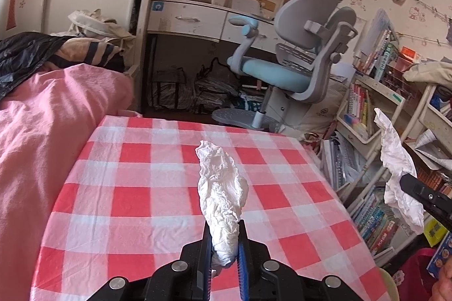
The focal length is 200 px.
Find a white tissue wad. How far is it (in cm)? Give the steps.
Location: (222, 189)
Edge pixels: (201, 208), (245, 202)
Apparent size = √((245 - 201)² + (208 - 202)²) = 44 px
True size ≈ 2.6 cm
Distance = focal length × true size / apparent size = 200 × 2.6 / 44 = 11.8 cm
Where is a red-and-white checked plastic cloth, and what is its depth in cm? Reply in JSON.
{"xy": [125, 214], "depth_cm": 24.0}
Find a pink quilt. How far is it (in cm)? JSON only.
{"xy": [54, 124], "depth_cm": 26.3}
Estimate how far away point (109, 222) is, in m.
0.22
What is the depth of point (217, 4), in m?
0.82
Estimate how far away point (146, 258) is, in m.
0.21
